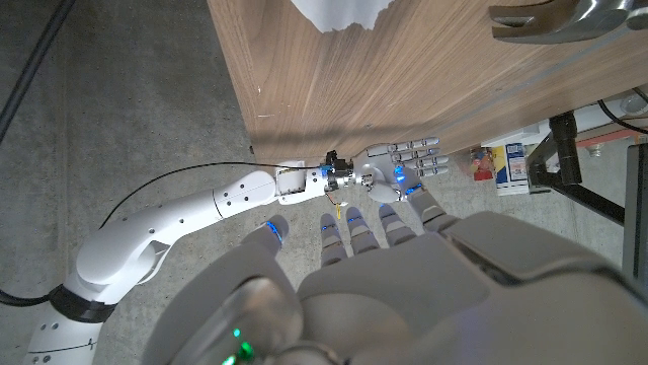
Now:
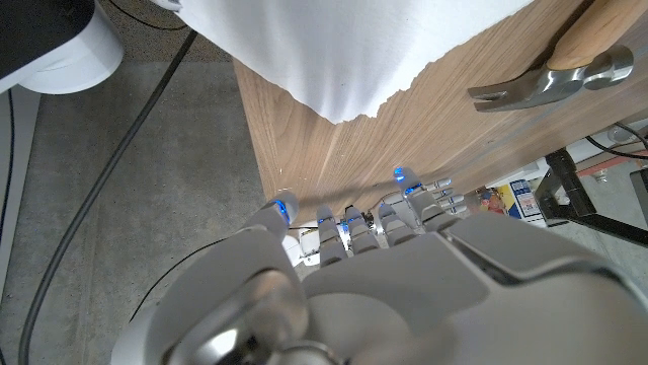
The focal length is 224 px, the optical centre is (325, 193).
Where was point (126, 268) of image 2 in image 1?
[103, 184]
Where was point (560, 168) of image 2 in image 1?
[561, 133]
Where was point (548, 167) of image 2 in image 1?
[549, 131]
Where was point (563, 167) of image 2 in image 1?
[564, 133]
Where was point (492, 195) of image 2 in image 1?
[485, 155]
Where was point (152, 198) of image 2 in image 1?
[126, 113]
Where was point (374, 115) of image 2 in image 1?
[370, 26]
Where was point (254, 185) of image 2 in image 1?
[241, 113]
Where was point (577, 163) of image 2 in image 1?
[579, 132]
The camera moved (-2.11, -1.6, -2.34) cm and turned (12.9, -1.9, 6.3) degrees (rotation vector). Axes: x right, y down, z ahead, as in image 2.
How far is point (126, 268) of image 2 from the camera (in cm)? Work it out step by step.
Same point in image 1: (103, 184)
Lens distortion: small, but non-square pixels can throw off triangulation
Depth by eye ≈ 82.8 cm
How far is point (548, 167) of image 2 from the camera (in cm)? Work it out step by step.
Same point in image 1: (549, 131)
Lens distortion: small
Without the rotation = (549, 131) rotated by (-12.9, 1.9, -6.3) degrees = (548, 158)
Parallax in y = 158 − 167 = -9 px, too small to triangulate
Depth by eye ≈ 67.2 cm
